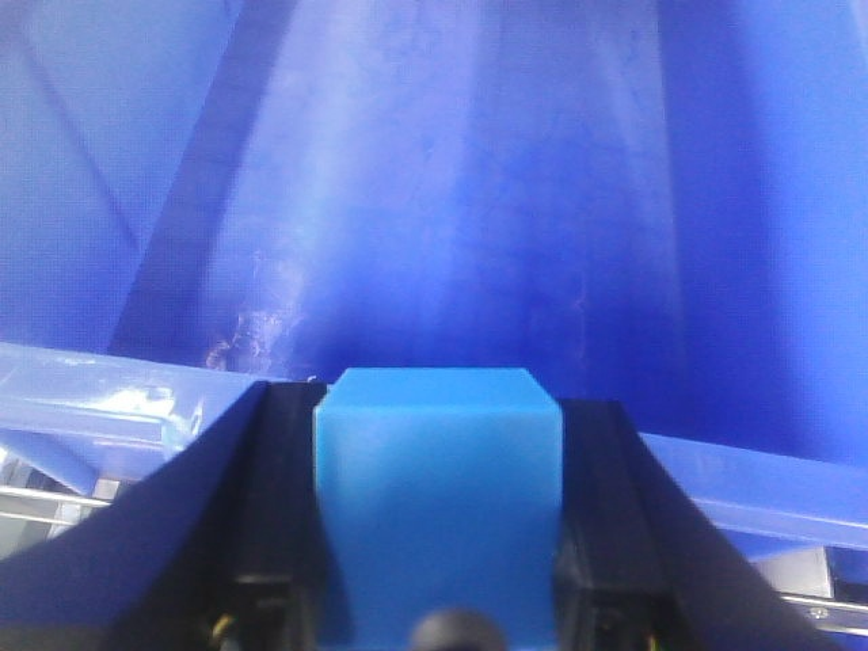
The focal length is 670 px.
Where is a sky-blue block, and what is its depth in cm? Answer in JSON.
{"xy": [438, 460], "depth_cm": 9.0}
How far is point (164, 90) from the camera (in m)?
0.372
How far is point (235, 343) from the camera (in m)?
0.355
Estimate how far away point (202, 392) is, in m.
0.172
